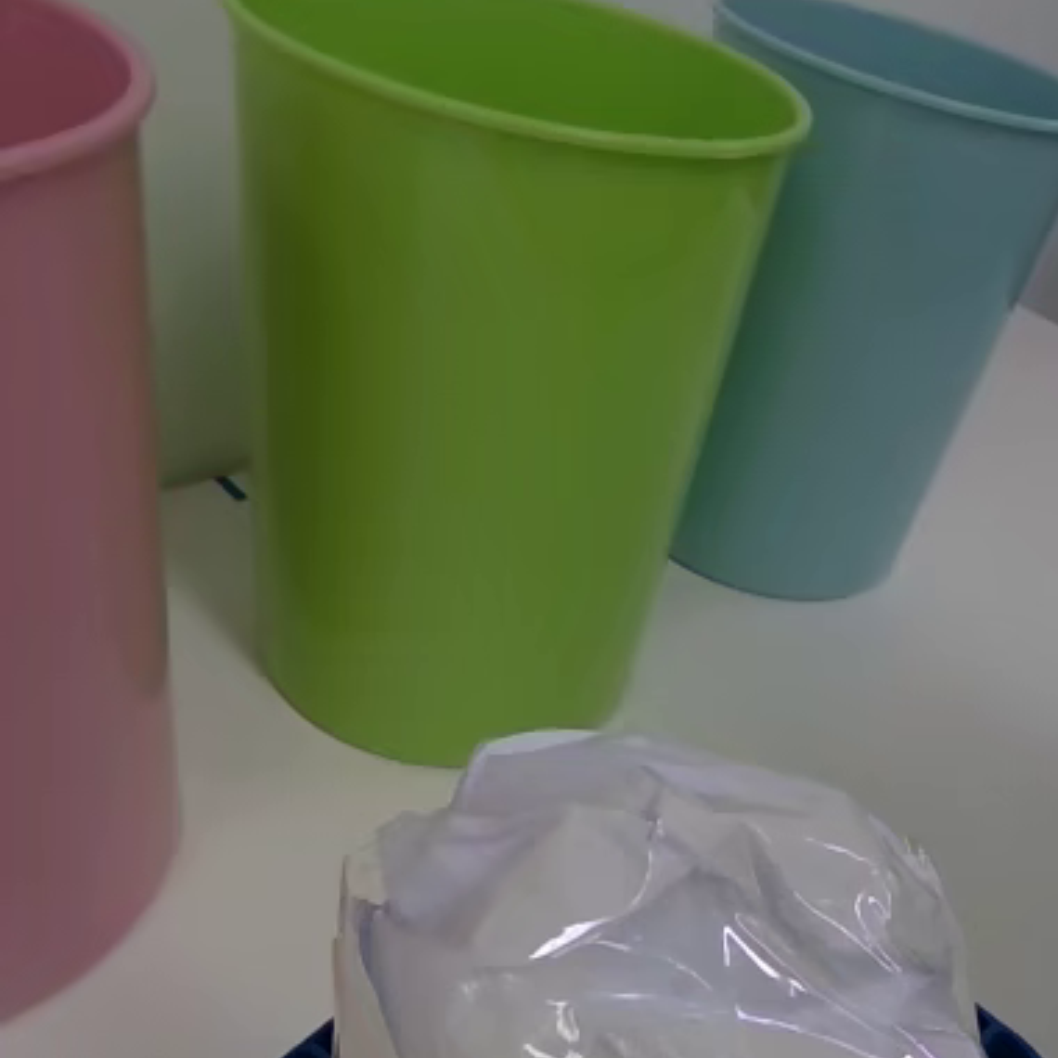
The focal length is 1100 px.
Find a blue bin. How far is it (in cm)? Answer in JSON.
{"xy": [917, 204], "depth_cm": 39.7}
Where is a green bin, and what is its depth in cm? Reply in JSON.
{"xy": [494, 302], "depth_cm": 27.8}
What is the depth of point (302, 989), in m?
0.317
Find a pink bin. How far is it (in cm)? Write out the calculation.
Pixel: (84, 722)
Endpoints: (89, 15), (89, 964)
Apparent span = 964 - 15 = 949 px
Real span ~ 23.6 cm
Distance = focal length * real span / apparent span = 1100 * 23.6 / 949 = 27.4 cm
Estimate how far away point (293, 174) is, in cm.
27.3
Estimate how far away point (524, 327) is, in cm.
28.3
